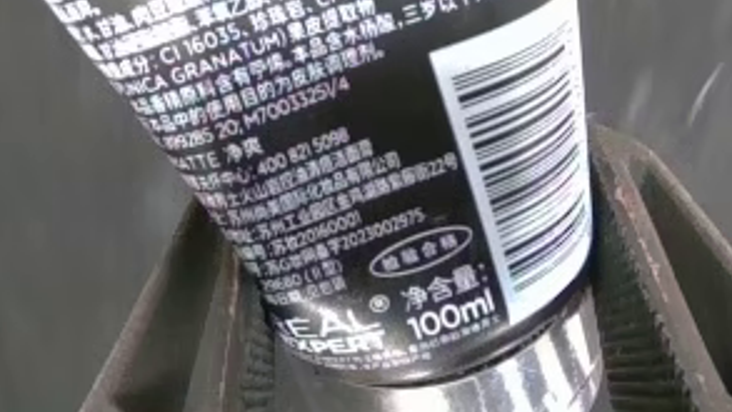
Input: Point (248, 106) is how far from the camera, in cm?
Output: roughly 7.6 centimetres
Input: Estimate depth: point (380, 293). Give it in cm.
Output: roughly 9.1 centimetres
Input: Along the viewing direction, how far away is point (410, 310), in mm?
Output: roughly 93 millimetres
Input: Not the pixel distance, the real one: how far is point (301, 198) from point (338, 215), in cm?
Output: roughly 0.4 centimetres
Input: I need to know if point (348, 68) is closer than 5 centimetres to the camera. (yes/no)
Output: no
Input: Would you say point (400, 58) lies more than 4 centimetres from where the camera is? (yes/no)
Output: yes
